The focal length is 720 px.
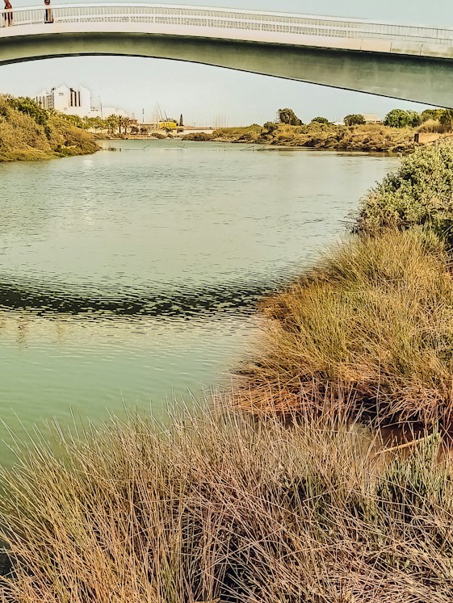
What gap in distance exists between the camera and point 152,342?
10077 mm

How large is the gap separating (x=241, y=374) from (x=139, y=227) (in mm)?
14227

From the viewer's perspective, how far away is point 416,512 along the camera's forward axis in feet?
12.7

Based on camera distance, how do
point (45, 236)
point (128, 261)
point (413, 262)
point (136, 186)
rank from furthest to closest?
point (136, 186), point (45, 236), point (128, 261), point (413, 262)

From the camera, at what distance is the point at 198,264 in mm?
16123

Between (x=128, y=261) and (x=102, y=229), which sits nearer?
(x=128, y=261)

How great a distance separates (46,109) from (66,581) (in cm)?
7978

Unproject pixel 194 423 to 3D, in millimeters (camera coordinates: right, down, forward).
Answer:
(-221, 825, 4887)

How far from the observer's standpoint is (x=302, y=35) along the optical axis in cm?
2051

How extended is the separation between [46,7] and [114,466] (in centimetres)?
1950

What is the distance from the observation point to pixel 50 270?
15553 millimetres

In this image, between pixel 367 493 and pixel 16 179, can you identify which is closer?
pixel 367 493

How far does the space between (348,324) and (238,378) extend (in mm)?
1334

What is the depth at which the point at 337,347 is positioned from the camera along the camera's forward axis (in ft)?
24.6

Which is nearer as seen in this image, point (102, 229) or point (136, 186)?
point (102, 229)

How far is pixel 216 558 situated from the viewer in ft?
12.4

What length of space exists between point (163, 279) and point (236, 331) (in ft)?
13.6

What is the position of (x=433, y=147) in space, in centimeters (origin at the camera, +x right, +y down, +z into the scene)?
(462, -346, 1658)

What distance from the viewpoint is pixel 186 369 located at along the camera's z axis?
8.83 meters

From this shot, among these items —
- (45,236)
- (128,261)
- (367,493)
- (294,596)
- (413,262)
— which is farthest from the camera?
(45,236)

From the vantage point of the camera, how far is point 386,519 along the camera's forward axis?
3857 millimetres

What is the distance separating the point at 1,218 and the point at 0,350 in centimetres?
1480

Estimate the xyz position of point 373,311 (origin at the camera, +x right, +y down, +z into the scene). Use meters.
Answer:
(1.66, 0.11, 8.34)
